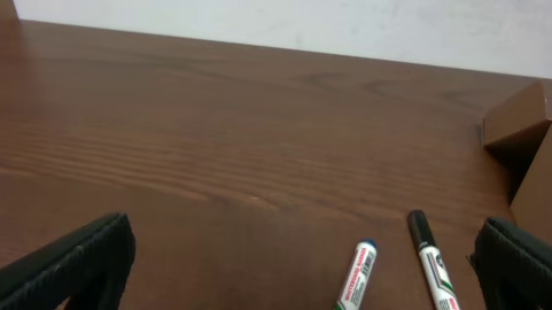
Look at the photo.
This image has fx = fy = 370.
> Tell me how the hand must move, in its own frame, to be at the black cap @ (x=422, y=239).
9.5 centimetres right / 15.1 centimetres down / 14.4 centimetres forward
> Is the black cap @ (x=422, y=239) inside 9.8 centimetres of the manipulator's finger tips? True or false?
false
